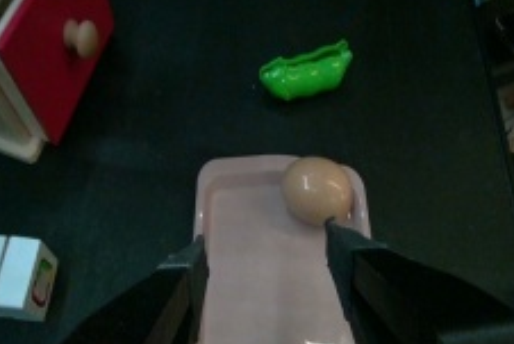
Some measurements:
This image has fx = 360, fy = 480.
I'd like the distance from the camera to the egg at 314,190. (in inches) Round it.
11

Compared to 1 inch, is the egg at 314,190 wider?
yes

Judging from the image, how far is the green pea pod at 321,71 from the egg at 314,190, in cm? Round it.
11

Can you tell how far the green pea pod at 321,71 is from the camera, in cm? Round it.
35

